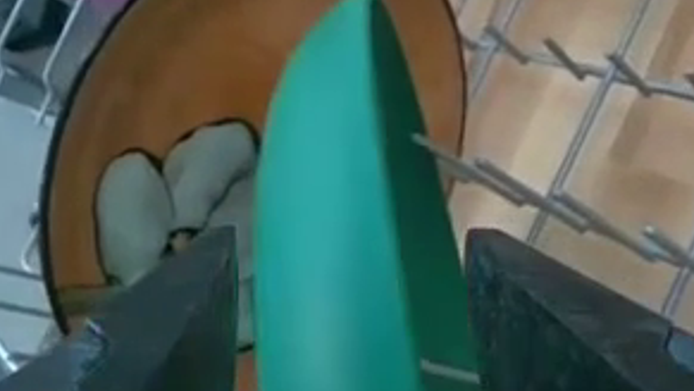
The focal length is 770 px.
I need the actual distance from the spot at x=79, y=346 to the spot at x=275, y=29, not the on-screen one. Answer in centimetres. No need to be exact. Roughly 24cm.
From where this photo was taken, how far away is the spot at x=442, y=118? Answer in centimetres. No need to be exact. Roughly 37cm.
What is the distance between the camera and the spot at x=327, y=196? Answer in centimetres. No need to be exact. Roughly 14cm.
Has the spot at x=79, y=346 got more than 20cm of space between it and the camera? Write 1 for yes and 0 for no. 0
Can you estimate how far the spot at x=134, y=25 is from the spot at x=327, y=196? Answer in centimetres. No need to be exact. Roughly 14cm.
dist the spot at x=15, y=158 to the spot at x=258, y=51? Answer in centimetres. No need to be exact. Roughly 205cm.
If you measured from the camera, would the spot at x=275, y=29 or the spot at x=134, y=25 be closer? The spot at x=134, y=25.
